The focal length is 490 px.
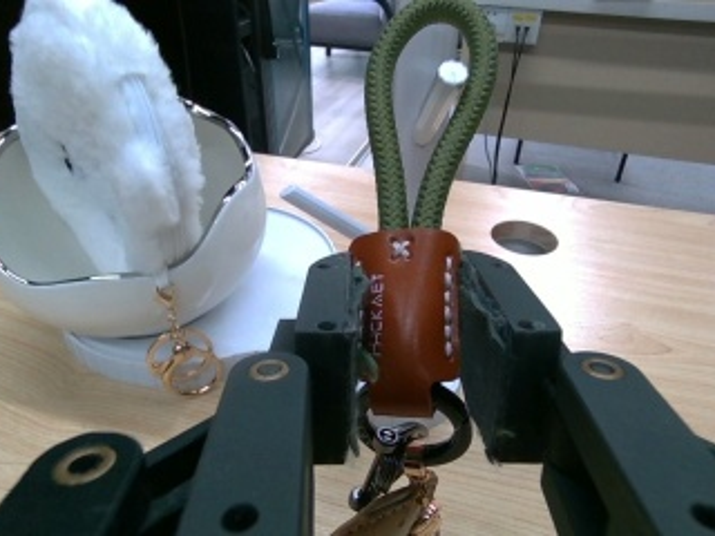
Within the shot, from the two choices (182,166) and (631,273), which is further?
(631,273)

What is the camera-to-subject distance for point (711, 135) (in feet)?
4.234

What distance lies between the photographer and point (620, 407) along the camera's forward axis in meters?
0.062

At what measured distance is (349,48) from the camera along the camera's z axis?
294.3 centimetres

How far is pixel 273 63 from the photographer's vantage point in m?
1.550

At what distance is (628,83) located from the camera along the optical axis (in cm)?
127.5

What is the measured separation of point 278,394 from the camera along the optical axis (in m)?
0.065

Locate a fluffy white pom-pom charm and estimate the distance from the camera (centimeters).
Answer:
[106, 157], 17.7 centimeters

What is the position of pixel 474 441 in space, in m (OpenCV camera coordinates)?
(0.054, 0.079, 0.221)

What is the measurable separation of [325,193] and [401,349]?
0.344m

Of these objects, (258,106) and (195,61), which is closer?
(195,61)

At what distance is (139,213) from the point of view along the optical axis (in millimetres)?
179

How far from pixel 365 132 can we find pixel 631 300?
7.152 feet

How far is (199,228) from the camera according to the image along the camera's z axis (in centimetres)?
21.3

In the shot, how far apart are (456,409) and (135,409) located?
195 millimetres

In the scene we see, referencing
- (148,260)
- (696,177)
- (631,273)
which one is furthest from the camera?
(696,177)

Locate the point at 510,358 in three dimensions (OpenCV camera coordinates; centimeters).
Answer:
(2.4, 1.4, 7.4)

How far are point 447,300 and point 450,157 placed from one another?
3.0 centimetres
